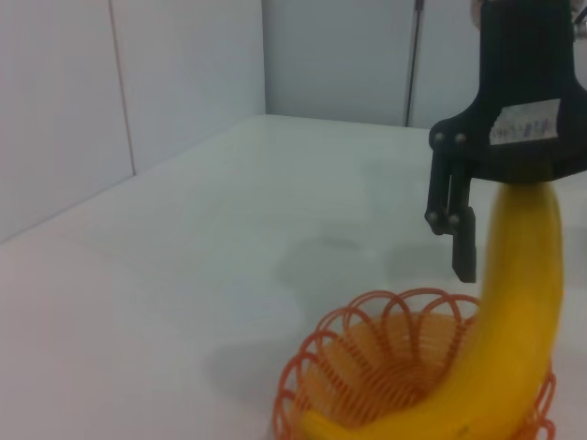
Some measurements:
Q: Is the distance from the camera to the point at (331, 123) greater than the distance to the point at (174, 73)?
A: yes
Q: Is the distance from the camera to the point at (74, 89) greater than the distance to the point at (305, 146)?
A: no
Q: Is the distance from the camera to the point at (239, 77) greater than the distance to the point at (98, 143)?
A: yes
